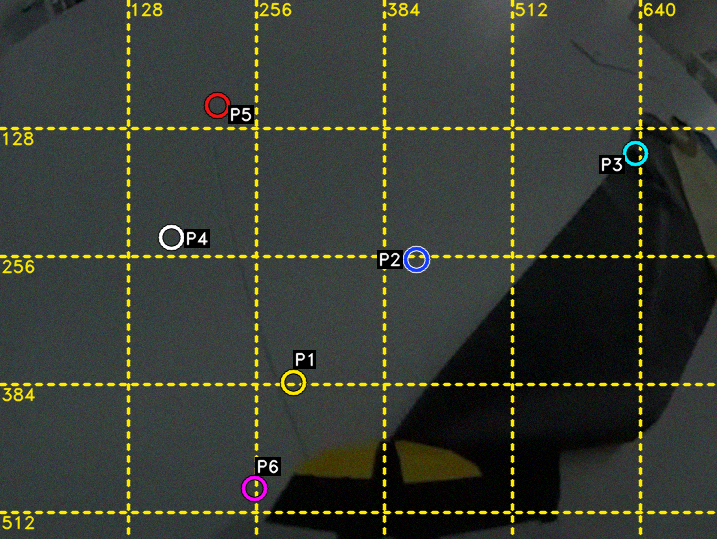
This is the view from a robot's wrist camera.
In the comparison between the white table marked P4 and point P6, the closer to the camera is point P6.
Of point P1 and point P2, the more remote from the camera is point P2.
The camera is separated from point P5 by 0.195 m.
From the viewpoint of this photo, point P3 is 0.214 m away.
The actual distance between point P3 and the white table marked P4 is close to 0.337 m.
